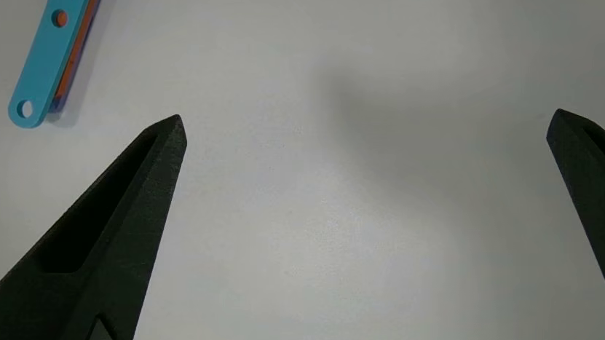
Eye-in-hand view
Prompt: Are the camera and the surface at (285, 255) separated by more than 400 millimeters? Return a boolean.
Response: False

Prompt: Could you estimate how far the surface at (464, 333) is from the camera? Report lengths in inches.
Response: Somewhere near 8.5 inches.

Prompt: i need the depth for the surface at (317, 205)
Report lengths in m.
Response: 0.229 meters, roughly.

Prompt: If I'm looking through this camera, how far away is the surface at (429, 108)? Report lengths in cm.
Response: Its depth is about 21.4 centimeters.

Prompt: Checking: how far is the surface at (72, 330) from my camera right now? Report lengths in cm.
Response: Estimated at 7.1 centimeters.

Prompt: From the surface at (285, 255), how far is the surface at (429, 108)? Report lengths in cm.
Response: About 9.8 centimeters.

